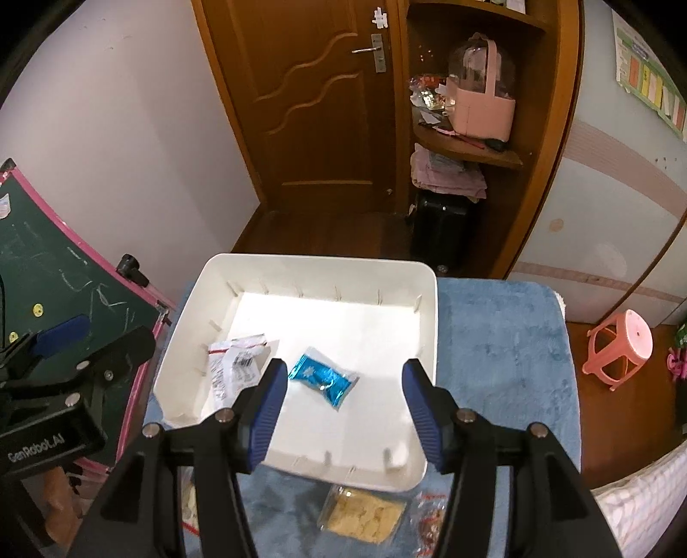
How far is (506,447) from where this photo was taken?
5.9cm

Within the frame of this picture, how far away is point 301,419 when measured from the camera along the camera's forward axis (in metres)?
0.300

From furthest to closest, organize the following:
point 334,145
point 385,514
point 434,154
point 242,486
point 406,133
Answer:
point 334,145 > point 406,133 > point 434,154 > point 242,486 > point 385,514

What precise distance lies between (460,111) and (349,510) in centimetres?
86.3

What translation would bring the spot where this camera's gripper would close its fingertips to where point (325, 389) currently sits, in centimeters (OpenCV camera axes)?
(-2.3, 7.5, 17.0)

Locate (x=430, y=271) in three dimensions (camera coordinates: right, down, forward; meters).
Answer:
(0.100, -0.027, 0.292)

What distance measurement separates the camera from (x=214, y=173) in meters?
1.085

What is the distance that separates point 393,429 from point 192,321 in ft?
0.980

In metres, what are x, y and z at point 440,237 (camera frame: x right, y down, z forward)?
(0.399, -0.240, 1.022)

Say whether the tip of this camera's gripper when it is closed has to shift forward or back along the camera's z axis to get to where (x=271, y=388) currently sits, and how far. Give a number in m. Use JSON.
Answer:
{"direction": "back", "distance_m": 0.036}

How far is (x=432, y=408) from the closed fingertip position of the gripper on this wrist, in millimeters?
58

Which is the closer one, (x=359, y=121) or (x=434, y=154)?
(x=434, y=154)

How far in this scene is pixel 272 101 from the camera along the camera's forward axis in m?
0.993

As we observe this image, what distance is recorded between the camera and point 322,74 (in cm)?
85.5

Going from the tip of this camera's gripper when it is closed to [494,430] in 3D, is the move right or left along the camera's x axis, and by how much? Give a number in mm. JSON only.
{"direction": "right", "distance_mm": 46}

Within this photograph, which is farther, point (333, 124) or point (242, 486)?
point (333, 124)

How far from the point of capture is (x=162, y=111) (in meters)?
0.661

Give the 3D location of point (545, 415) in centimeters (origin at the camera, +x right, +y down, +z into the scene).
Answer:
(27.0, 16.0, 24.7)

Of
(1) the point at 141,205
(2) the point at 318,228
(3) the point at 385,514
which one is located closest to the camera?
(3) the point at 385,514

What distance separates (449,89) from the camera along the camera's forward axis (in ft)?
1.906

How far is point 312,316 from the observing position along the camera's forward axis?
14.93 inches

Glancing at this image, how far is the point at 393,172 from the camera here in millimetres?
1258

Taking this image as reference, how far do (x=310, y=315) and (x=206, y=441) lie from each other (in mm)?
319

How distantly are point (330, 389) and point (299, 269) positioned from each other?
161 millimetres

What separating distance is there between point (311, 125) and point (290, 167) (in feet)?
0.989

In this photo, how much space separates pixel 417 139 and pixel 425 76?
17.16 inches

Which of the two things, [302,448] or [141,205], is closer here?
[302,448]
